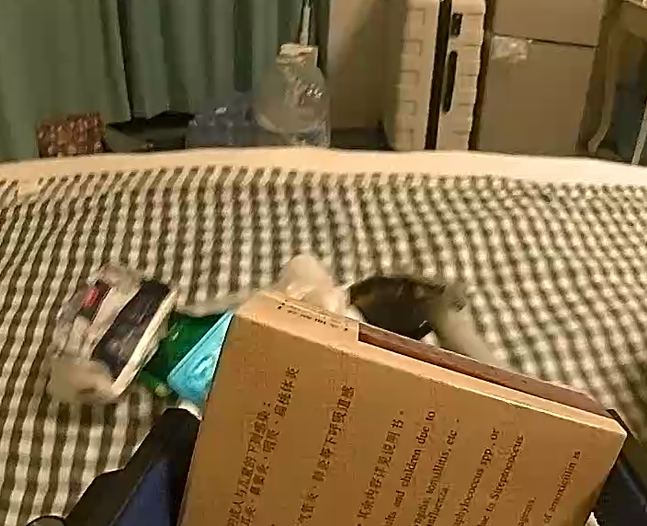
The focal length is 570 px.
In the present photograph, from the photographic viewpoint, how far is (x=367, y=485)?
9.2 centimetres

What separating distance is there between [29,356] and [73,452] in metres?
0.113

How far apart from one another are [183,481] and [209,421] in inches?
0.64

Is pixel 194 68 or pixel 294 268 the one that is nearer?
pixel 294 268

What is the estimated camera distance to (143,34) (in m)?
2.039

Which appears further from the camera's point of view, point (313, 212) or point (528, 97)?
point (528, 97)

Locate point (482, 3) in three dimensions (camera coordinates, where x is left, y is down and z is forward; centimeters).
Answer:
(-47.9, -81.8, 159.5)

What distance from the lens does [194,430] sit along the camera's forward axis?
0.346 ft

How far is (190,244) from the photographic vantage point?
53.6 cm

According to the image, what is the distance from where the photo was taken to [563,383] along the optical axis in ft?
1.343

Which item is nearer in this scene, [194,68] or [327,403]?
[327,403]

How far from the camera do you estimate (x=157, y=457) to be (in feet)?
0.312

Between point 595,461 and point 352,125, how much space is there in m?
2.208

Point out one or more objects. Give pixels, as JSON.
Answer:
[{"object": "turquoise packet", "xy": [196, 369]}]

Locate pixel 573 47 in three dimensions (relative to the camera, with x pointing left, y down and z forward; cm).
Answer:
(-83.1, -73.8, 168.6)

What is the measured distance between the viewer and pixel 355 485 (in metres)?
0.093

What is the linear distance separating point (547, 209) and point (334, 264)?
0.247 metres

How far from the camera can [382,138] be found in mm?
2079
